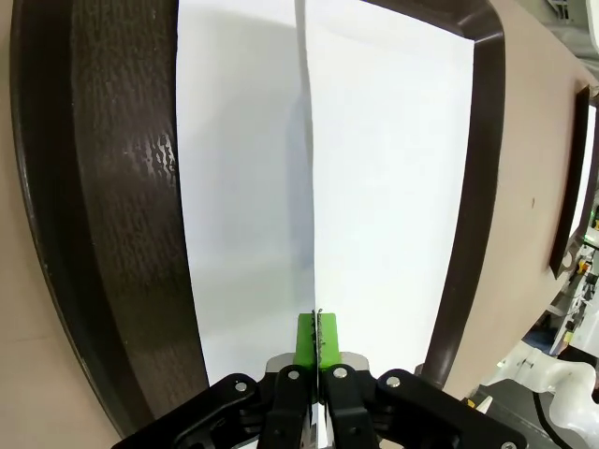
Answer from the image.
does the tray near (123, 186) sit further than 200 mm away from the lens
Write 1 for yes and 0 for no.
0

whats closer to the camera the surface at (459, 290) or the surface at (343, 128)
the surface at (343, 128)

Is the surface at (101, 134) or the surface at (562, 334) the nearer one?
the surface at (101, 134)

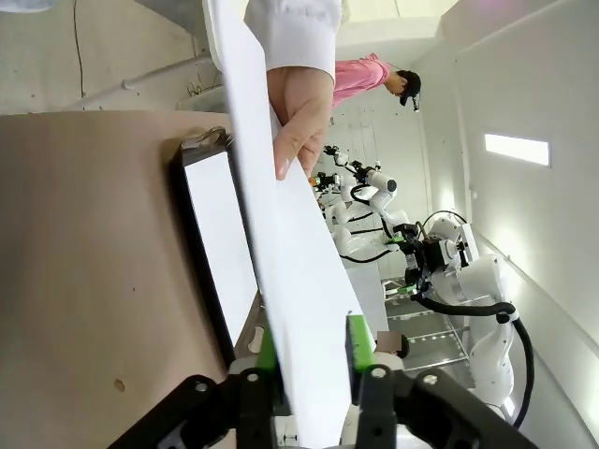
does the surface at (204, 348) sit further than 900 mm away from the lens
Write 1 for yes and 0 for no.
0

whats closer to the camera the surface at (577, 93) or the surface at (415, 384)
the surface at (415, 384)

Is the surface at (81, 103) or the surface at (56, 430) the nearer one?
the surface at (56, 430)

